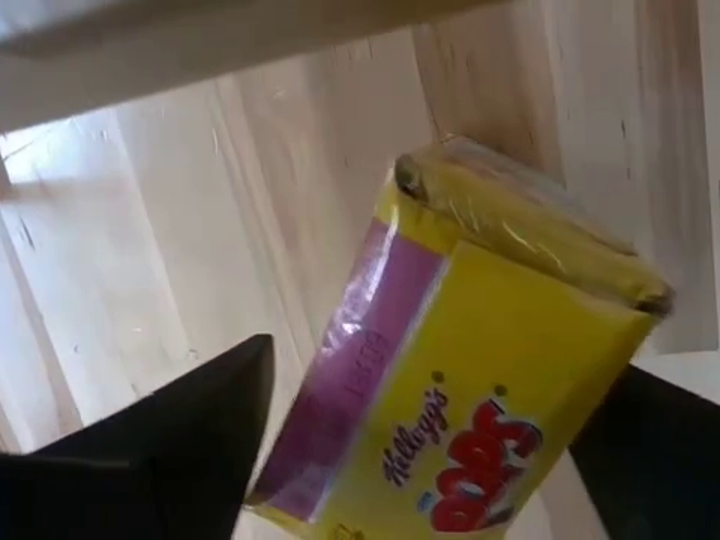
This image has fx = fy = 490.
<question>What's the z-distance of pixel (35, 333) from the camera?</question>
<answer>around 274 mm</answer>
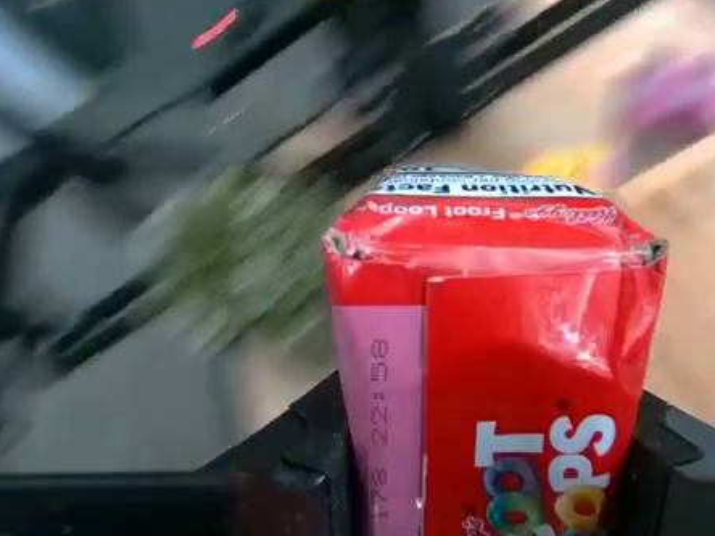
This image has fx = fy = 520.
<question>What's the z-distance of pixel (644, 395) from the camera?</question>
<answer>around 73 mm</answer>
